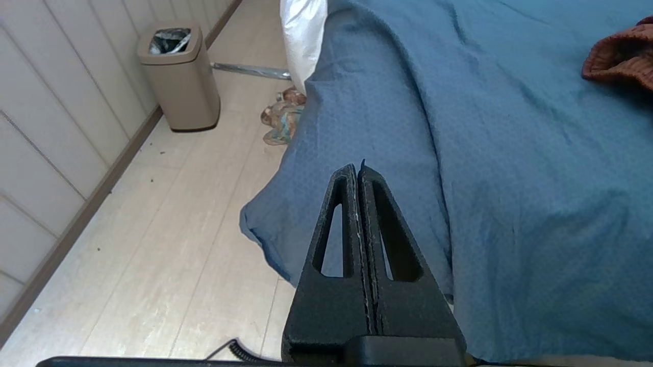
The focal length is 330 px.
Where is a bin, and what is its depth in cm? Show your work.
Pixel: (177, 69)
Endpoints: (150, 84), (211, 67)
Size in pixels = sqrt((211 - 150)^2 + (84 - 67)^2) = 63 px
Physical size ≈ 20.3 cm
Depth = focal length * physical size / size in pixels = 330 * 20.3 / 63 = 106.3 cm
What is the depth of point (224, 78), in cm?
151.4
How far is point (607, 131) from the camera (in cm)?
33.3
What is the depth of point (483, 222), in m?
0.323
